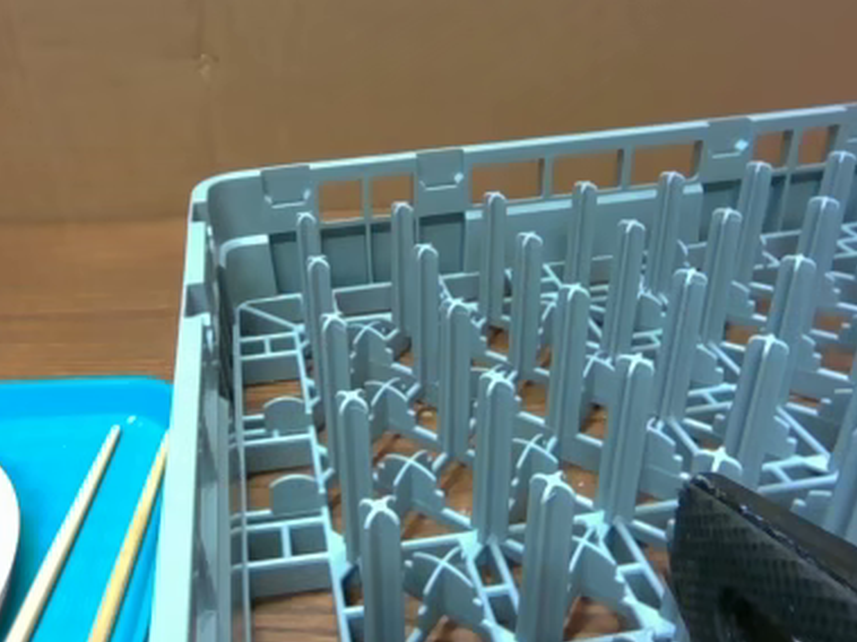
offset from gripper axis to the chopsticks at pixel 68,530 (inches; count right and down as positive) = (-4.4, 7.1)
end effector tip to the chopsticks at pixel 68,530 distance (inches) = 10.7
